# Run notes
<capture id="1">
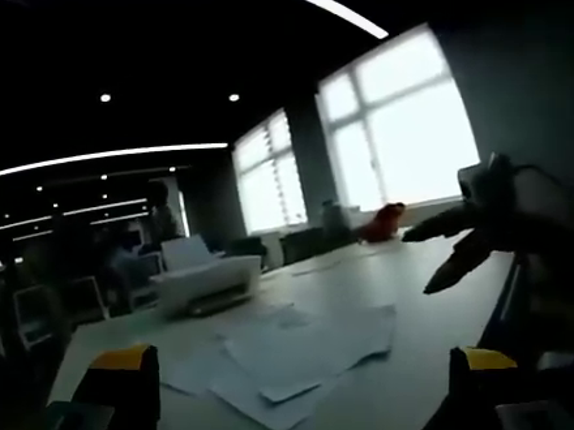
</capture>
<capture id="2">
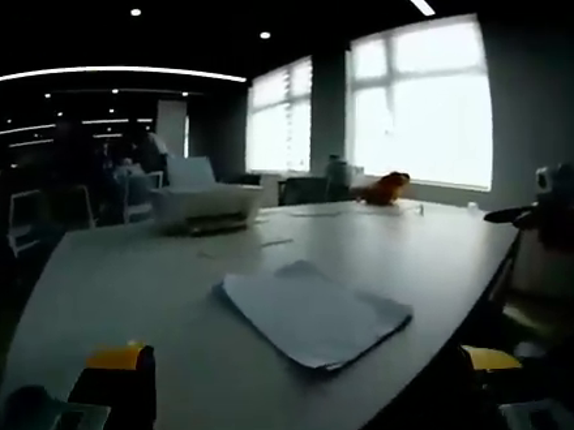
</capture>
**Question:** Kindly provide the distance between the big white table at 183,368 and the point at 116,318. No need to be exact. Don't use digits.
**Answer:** seventeen centimetres

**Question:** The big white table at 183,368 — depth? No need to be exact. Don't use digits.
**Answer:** twenty-seven centimetres

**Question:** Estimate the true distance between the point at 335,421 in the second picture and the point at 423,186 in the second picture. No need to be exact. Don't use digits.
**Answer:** two hundred sixty-four centimetres

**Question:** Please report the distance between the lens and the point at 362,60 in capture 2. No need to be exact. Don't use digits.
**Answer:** two hundred eighty-eight centimetres

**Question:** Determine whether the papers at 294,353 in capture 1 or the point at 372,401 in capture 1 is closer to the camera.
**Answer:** the point at 372,401 in capture 1

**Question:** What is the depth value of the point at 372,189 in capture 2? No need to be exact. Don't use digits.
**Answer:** one hundred eighty-seven centimetres

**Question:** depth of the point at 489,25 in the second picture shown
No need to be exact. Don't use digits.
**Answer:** one hundred fifty-six centimetres

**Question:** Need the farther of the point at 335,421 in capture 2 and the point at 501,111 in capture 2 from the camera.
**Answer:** the point at 501,111 in capture 2

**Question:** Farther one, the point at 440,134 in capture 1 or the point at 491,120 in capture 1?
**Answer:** the point at 440,134 in capture 1

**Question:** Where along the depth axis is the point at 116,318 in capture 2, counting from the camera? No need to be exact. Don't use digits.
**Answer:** thirty-five centimetres

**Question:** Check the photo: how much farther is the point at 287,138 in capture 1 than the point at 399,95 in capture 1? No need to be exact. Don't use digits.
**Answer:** one hundred forty-six centimetres

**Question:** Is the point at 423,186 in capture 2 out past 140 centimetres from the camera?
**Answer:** yes

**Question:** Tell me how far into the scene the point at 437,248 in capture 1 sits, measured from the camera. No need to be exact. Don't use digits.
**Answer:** one hundred ten centimetres

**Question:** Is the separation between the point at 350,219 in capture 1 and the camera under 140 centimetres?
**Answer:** no

